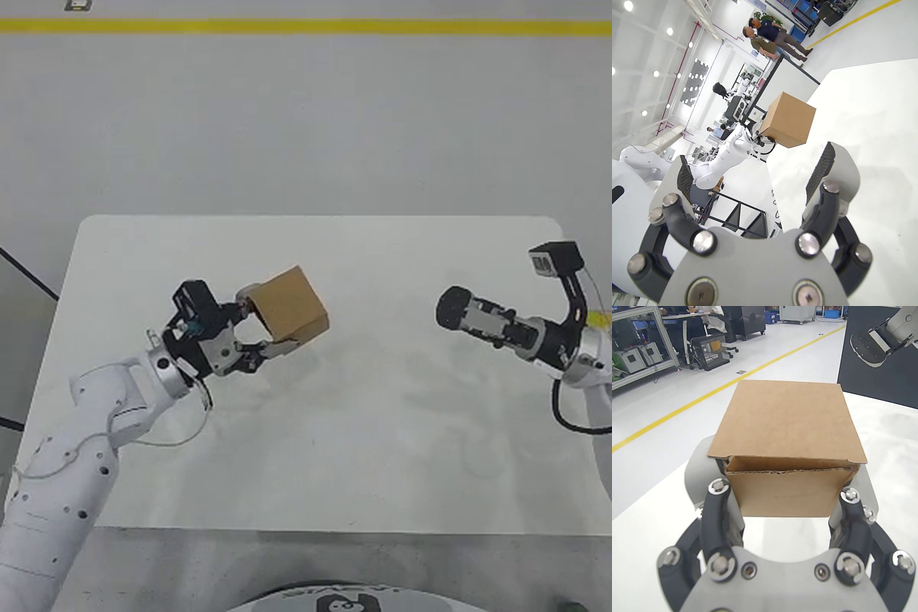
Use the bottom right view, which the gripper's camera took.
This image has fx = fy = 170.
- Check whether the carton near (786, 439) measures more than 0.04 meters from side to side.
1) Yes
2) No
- 1
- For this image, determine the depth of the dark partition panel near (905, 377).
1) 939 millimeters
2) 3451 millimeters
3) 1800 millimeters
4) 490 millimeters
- 1
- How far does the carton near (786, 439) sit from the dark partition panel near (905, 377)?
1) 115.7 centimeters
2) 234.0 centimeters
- 1
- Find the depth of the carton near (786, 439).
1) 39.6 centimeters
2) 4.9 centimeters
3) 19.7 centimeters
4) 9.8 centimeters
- 4
